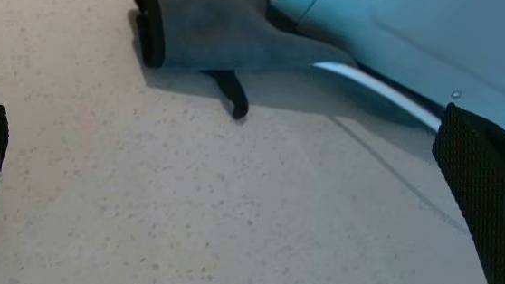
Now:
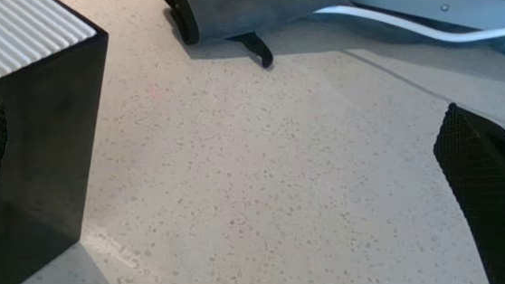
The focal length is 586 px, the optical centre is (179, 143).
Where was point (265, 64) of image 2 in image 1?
[237, 115]
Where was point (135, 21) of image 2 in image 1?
[89, 16]
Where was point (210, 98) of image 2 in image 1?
[157, 147]
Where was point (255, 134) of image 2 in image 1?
[203, 211]
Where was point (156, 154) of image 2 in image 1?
[63, 215]
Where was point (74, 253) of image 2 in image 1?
out of view
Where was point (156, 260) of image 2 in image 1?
out of view
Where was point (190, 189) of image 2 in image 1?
[96, 280]
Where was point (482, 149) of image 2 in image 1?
on the gripper
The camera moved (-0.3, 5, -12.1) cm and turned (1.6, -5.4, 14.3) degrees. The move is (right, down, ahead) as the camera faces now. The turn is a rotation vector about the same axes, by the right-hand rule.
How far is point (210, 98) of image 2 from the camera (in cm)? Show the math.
Match in image 1: (157, 147)
Lens distortion: small
Corrected for the turn = (157, 147) rotated by (-1.6, 5.4, -14.3) degrees = (215, 162)
Parallax in y = 162 - 98 = 64 px
Pixels from centre = 162 - 143 = 19 px
Depth = (focal length · move down - pixels from centre · move ahead) / parallax = (586 · 5 - 19 · (-12.1)) / 64 = (2930 - (-229.9)) / 64 = 3159.9 / 64 = 49.4 cm
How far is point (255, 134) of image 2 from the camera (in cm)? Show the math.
Match in image 1: (203, 211)
Lens distortion: small
Corrected for the turn = (203, 211) rotated by (-1.6, 5.4, -14.3) degrees = (277, 213)
Parallax in y = 213 - 134 = 79 px
Pixels from centre = 213 - 143 = 70 px
Depth = (focal length · move down - pixels from centre · move ahead) / parallax = (586 · 5 - 70 · (-12.1)) / 79 = (2930 - (-847)) / 79 = 3777 / 79 = 47.8 cm
